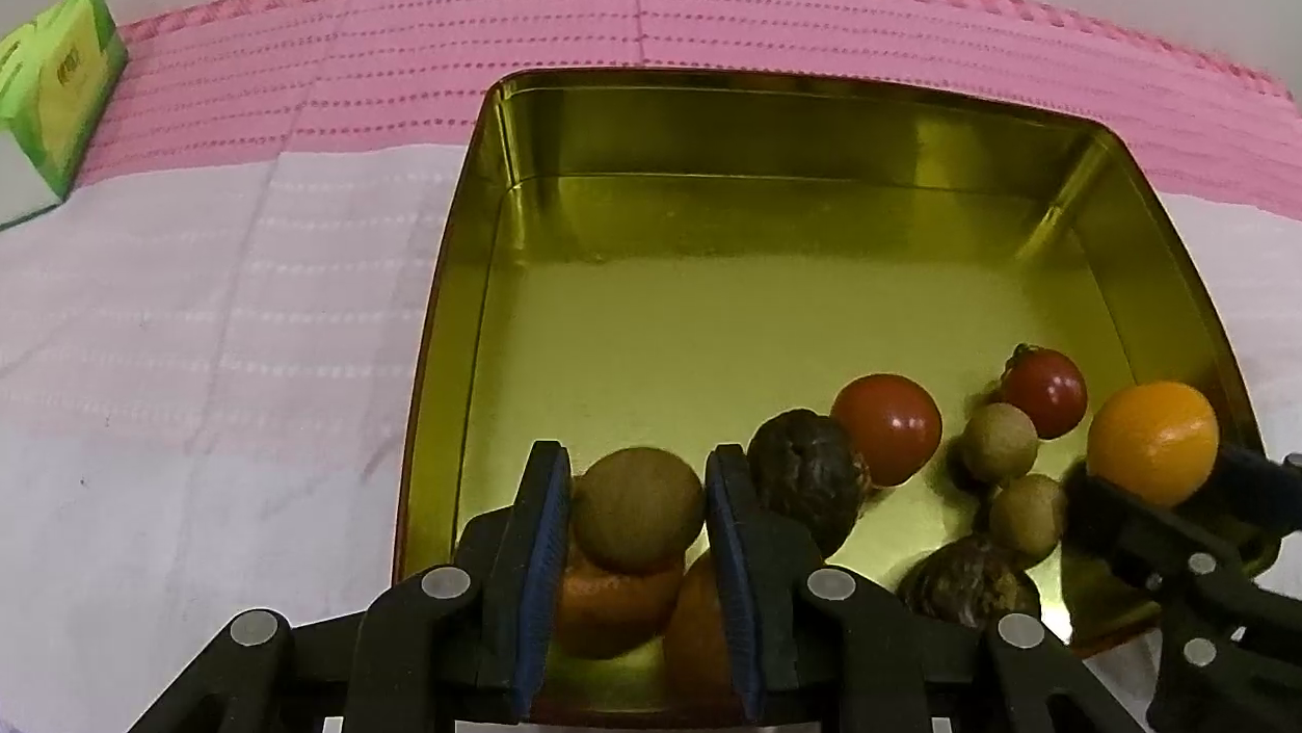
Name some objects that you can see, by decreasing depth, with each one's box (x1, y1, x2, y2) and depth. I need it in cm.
1. gold tray: [395, 70, 1260, 723], 21.0 cm
2. red tomato: [998, 345, 1087, 440], 15.8 cm
3. red tomato: [831, 373, 942, 487], 15.0 cm

